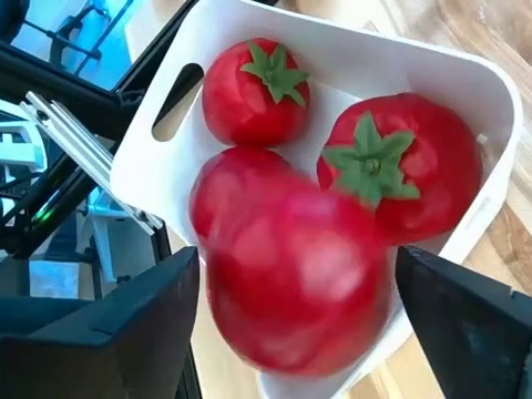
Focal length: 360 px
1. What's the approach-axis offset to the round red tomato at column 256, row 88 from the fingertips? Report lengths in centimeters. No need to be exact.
11
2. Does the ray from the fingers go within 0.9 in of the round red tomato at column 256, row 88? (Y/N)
N
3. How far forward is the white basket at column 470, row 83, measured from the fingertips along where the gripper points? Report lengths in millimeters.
28
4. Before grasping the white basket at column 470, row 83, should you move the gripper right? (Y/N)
Y
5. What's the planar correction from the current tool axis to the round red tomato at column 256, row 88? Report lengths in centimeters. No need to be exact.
left by 2, up by 4
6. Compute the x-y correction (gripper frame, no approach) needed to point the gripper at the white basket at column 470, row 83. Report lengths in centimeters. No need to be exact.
right by 5, up by 5
